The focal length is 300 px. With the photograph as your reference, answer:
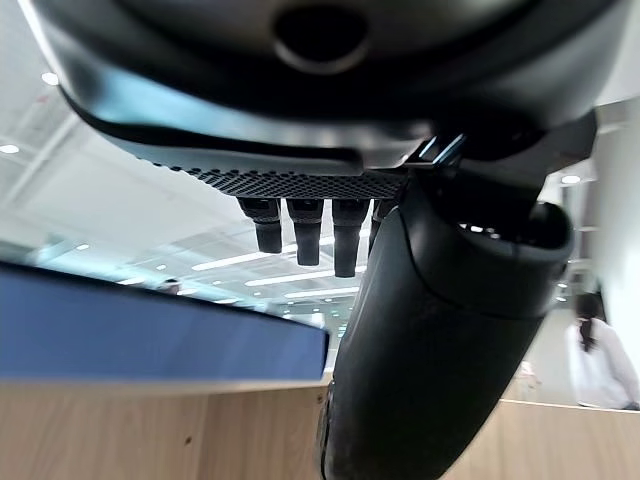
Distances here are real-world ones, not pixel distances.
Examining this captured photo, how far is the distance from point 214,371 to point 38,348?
2.62 inches

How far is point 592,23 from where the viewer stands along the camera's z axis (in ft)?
0.122

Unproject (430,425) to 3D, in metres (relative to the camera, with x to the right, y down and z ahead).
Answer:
(0.021, 0.039, 0.068)

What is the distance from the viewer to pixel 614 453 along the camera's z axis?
317mm

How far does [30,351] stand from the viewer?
105 millimetres

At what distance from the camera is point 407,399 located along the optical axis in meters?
0.067

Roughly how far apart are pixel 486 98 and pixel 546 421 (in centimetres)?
43.2

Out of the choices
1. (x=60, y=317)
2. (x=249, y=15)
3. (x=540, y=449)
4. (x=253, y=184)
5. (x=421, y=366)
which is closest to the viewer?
(x=249, y=15)

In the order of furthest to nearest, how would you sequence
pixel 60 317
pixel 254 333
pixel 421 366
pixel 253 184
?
pixel 254 333 → pixel 60 317 → pixel 253 184 → pixel 421 366

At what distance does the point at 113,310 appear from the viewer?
0.118 m

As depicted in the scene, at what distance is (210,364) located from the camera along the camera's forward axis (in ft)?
0.477

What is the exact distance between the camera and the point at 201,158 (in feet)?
0.212

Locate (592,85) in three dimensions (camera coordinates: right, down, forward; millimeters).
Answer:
(39, -26, 46)

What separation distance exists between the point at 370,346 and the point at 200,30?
0.062 meters

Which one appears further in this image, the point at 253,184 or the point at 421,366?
the point at 253,184

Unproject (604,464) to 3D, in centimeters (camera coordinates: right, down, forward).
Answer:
(28.6, 22.5, 31.7)

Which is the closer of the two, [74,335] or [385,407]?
[385,407]

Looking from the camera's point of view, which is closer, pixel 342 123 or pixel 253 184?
pixel 342 123

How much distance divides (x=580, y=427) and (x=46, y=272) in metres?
0.475

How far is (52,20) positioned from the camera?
3.9 cm

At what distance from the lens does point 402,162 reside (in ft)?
0.214

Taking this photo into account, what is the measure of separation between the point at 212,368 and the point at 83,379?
0.050 metres

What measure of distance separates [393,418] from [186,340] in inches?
4.15
